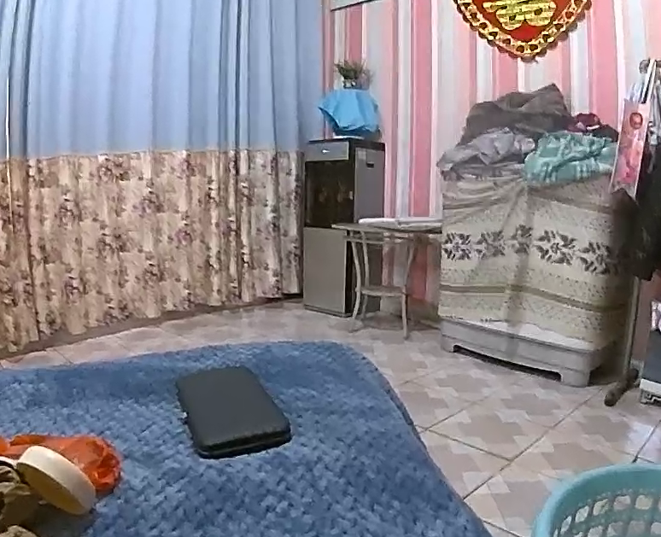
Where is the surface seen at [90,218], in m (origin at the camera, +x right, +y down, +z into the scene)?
(-1.223, -0.307, 2.513)

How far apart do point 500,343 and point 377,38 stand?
6.736 feet

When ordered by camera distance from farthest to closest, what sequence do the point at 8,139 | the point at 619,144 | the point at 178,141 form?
the point at 178,141 → the point at 8,139 → the point at 619,144

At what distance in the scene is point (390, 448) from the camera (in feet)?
1.321

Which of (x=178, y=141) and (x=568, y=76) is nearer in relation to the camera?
(x=568, y=76)

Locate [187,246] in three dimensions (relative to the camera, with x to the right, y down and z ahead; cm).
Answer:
(-80.4, -14.5, 291.7)

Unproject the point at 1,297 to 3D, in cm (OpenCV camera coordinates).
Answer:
(-157.1, 5.7, 217.3)

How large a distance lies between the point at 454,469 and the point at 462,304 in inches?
42.36

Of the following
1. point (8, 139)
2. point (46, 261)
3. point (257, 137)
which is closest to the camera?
point (8, 139)

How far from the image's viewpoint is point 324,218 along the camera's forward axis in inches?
124.23

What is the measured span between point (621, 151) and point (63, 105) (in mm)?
2473

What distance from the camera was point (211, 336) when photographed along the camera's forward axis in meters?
2.613

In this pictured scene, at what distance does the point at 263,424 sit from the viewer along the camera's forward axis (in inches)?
16.74

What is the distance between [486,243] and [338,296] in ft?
3.651

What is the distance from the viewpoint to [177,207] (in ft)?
9.317

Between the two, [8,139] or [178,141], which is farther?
[178,141]

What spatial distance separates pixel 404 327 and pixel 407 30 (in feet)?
5.842

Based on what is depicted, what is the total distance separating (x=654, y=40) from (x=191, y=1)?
94.07 inches

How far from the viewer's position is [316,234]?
3161mm

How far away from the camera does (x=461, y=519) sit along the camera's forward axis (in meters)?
0.316

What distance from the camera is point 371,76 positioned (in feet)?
10.344

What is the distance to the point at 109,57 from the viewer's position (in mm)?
2439

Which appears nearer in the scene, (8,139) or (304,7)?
(8,139)
